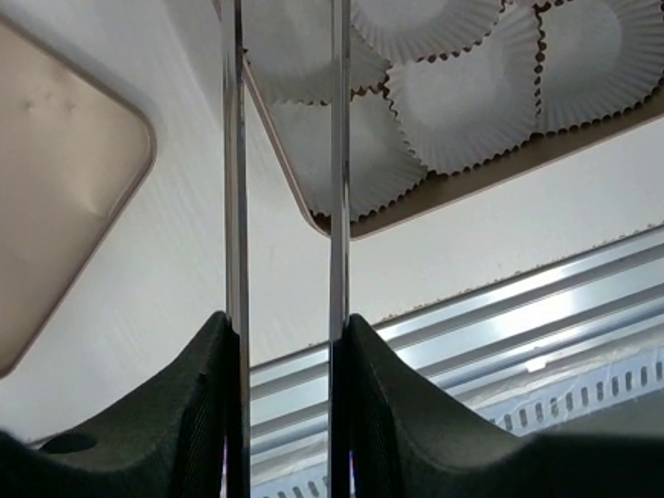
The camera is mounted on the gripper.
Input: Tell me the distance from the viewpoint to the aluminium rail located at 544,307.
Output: 383 millimeters.
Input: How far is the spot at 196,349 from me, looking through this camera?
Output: 117 millimeters.
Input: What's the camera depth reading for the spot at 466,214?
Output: 344 millimeters.
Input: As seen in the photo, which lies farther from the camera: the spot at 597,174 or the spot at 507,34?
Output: The spot at 597,174.
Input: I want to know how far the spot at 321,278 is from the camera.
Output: 347 millimeters.
